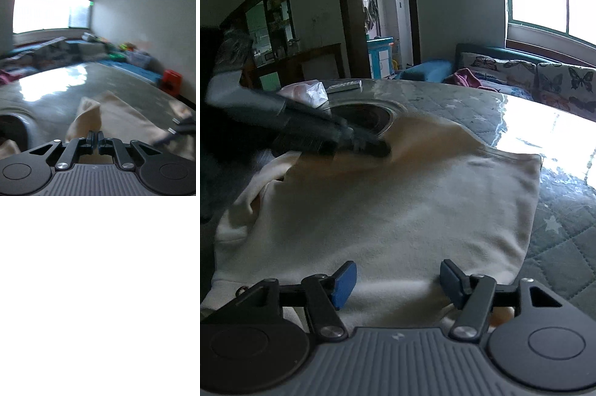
For the spot at [55, 121] and the red box at [170, 83], whose distance to the camera is larger?
the red box at [170, 83]
Estimate how far from the lens the spot at [110, 50] is.
The spot at [110, 50] sits about 2.425 m away.
Give an estimate of the distance between the red box at [170, 83] and the spot at [157, 80].
Somewhere around 0.338 m.
